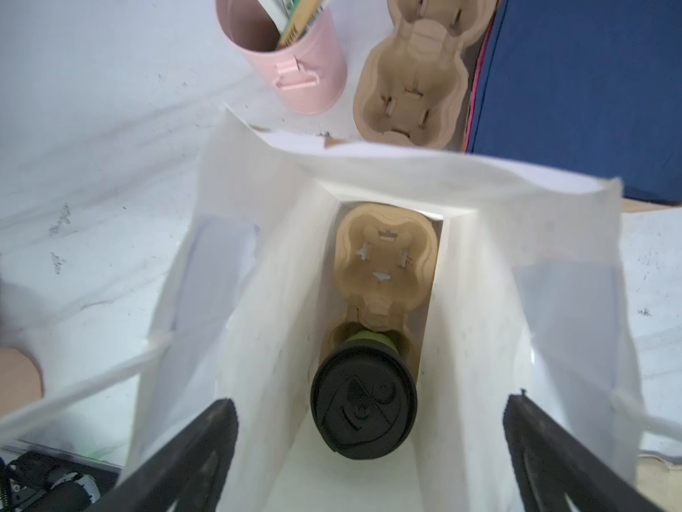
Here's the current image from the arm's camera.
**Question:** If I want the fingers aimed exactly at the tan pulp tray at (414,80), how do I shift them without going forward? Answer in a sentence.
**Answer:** Aligning the claw with the tan pulp tray at (414,80) in the tool frame takes 5.4 cm to the right and 9.8 cm up.

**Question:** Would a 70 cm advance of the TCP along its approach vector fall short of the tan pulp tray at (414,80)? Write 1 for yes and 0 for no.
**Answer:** 0

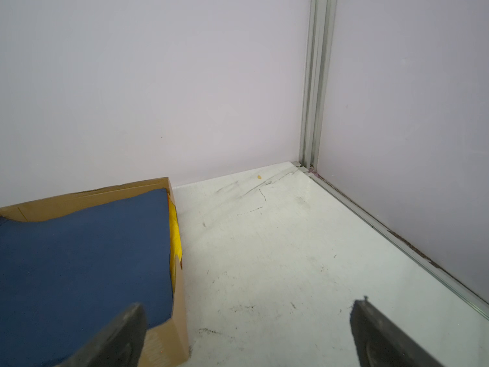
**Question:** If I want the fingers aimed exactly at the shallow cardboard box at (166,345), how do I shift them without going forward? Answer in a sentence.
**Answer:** Aligning the claw with the shallow cardboard box at (166,345) in the tool frame takes 5.6 cm to the left and 7.7 cm down.

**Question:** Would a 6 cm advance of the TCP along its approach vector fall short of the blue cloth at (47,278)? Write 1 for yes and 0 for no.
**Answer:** 1

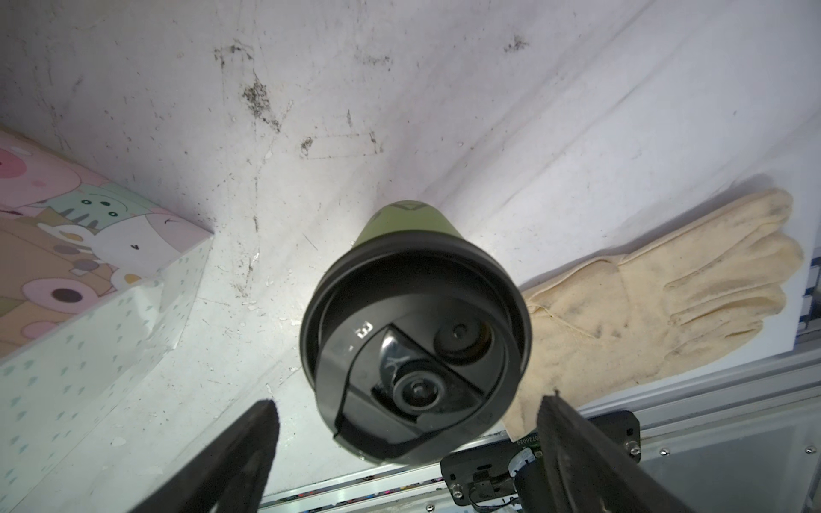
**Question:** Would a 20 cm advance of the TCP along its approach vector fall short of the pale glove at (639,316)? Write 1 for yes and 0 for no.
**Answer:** 0

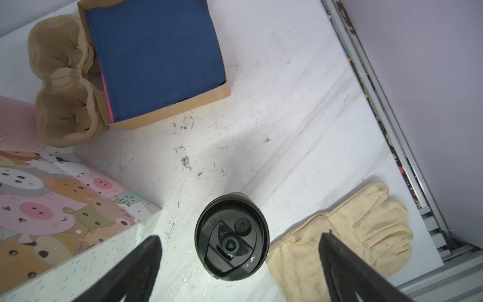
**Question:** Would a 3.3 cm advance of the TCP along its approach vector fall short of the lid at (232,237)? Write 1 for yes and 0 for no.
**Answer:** 1

